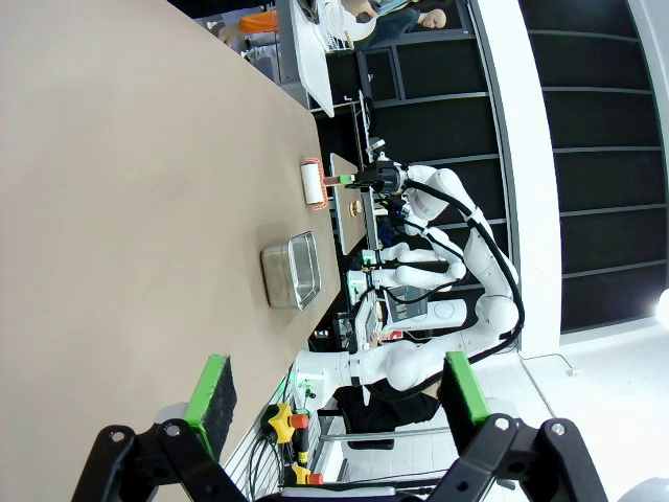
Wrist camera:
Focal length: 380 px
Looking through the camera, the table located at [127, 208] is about 31.4 centimeters away.
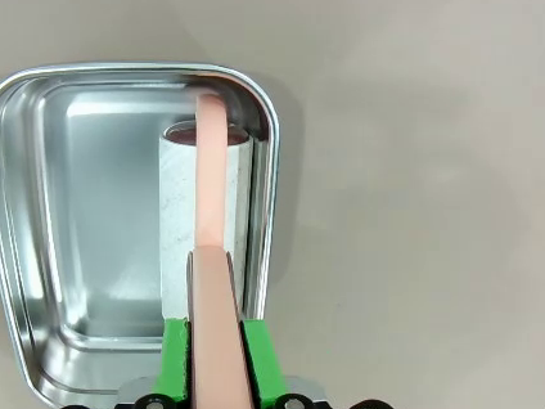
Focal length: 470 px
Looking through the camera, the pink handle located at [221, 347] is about 12.4 centimeters away.
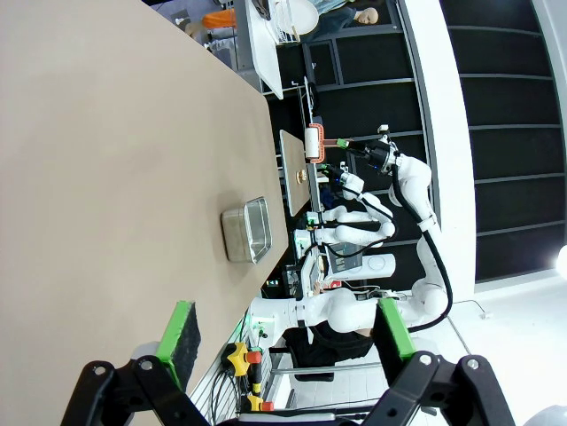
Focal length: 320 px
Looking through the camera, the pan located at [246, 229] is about 61.4 centimeters away.
